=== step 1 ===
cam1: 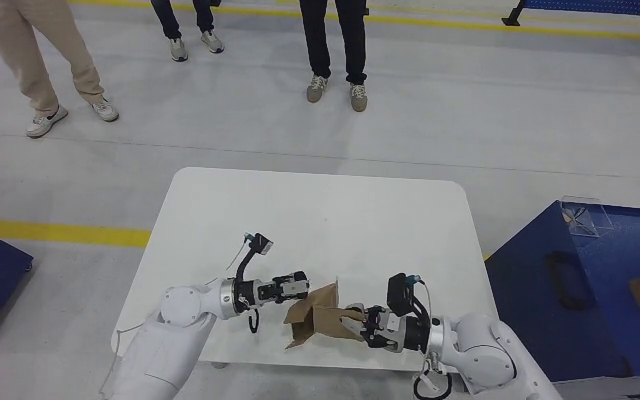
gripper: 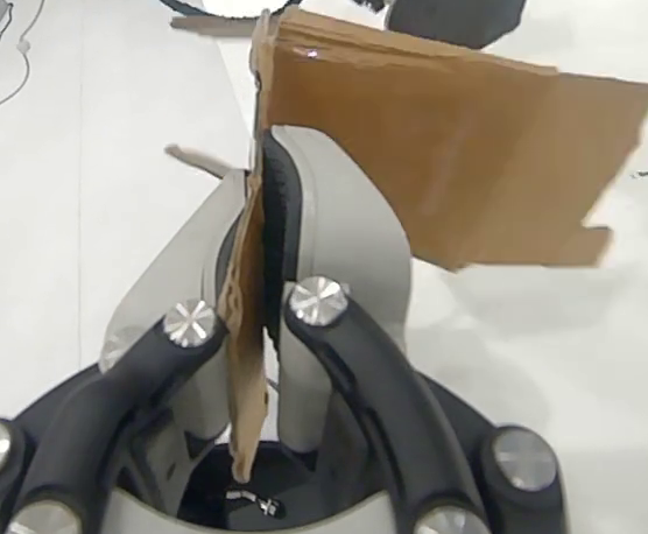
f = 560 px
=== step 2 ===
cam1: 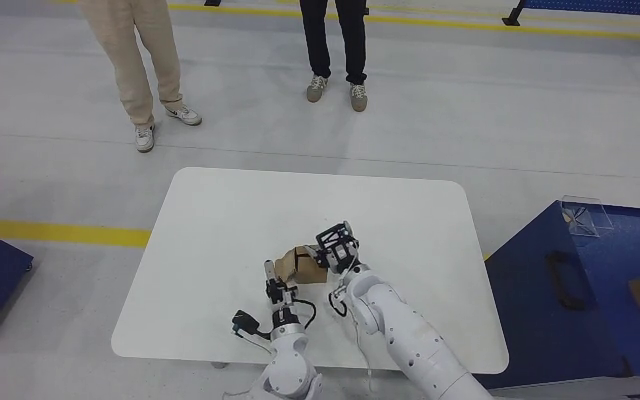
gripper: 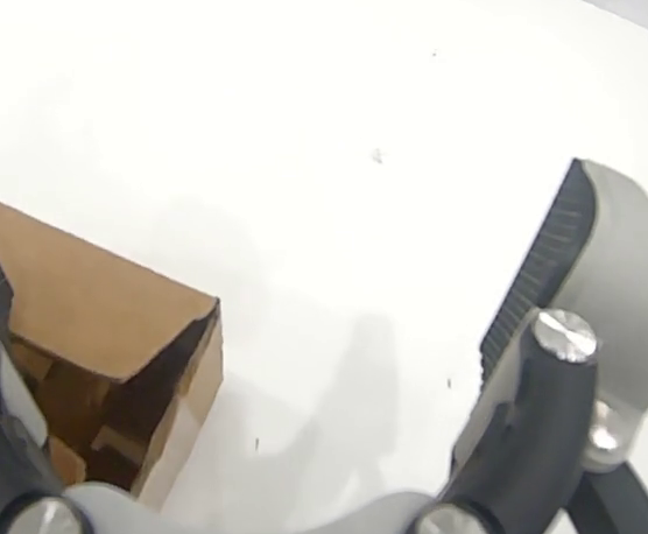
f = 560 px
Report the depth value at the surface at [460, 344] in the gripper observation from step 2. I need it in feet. 0.8 feet
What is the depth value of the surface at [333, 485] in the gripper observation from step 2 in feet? 0.7 feet
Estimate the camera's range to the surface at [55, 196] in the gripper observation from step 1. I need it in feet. 5.7 feet
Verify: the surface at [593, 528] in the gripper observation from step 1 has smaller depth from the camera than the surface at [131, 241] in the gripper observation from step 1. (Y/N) Y
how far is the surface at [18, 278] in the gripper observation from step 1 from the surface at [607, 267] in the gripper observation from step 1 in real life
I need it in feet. 5.6 feet
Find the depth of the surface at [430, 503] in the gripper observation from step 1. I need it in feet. 0.2 feet
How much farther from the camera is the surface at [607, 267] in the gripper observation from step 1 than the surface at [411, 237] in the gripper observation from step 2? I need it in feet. 0.2 feet
